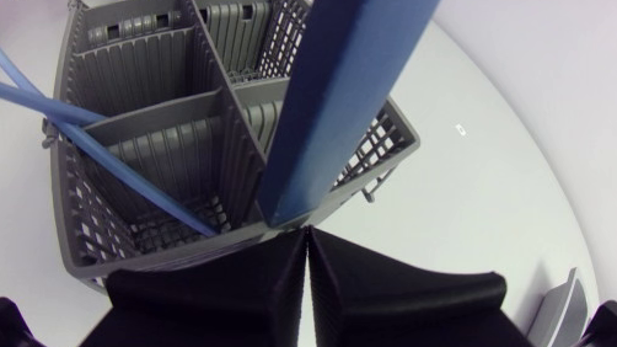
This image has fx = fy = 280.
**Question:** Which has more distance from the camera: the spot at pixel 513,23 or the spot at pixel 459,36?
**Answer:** It's the spot at pixel 459,36.

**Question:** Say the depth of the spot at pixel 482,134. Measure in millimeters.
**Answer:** Roughly 372 millimeters from the viewpoint.

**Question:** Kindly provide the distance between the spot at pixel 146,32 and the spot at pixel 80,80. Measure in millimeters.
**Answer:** Straight line: 63 millimeters.

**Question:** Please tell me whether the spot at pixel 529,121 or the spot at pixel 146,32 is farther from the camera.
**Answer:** My answer is the spot at pixel 529,121.

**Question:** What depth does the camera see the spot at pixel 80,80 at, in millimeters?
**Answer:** 113 millimeters.

